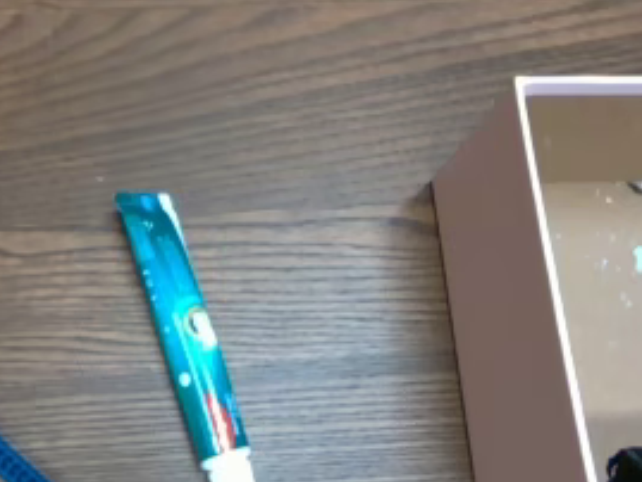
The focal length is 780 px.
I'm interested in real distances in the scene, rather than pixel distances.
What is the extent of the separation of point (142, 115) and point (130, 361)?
0.123m

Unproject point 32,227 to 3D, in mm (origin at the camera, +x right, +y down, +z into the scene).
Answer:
(-136, -6, 352)

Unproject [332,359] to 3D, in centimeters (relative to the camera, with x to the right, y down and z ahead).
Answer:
(0.4, 5.3, 35.9)

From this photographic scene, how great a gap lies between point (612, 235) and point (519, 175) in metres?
0.128

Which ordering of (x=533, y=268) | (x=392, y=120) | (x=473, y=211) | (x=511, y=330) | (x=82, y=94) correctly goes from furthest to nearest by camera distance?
(x=392, y=120) > (x=82, y=94) > (x=473, y=211) > (x=511, y=330) > (x=533, y=268)

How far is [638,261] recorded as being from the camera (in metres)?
0.402

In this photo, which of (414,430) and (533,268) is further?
(414,430)

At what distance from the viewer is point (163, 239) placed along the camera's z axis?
0.344 metres

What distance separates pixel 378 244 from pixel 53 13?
20.7 centimetres

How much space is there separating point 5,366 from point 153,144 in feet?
0.413

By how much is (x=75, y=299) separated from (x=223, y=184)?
0.293 feet

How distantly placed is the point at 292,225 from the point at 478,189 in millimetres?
91

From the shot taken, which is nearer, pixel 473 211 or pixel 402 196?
pixel 473 211

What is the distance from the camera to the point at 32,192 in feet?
1.172

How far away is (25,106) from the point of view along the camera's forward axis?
371mm

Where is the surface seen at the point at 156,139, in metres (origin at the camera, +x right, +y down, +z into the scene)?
(-0.082, -0.050, 0.377)

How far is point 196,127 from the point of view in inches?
15.10

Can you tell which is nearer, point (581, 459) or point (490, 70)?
point (581, 459)

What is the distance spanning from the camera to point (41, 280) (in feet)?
1.133

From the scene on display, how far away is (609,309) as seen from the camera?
0.391 metres

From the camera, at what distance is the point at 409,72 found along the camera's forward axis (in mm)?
416

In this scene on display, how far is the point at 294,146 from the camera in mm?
390

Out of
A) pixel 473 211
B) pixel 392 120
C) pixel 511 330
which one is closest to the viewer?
pixel 511 330
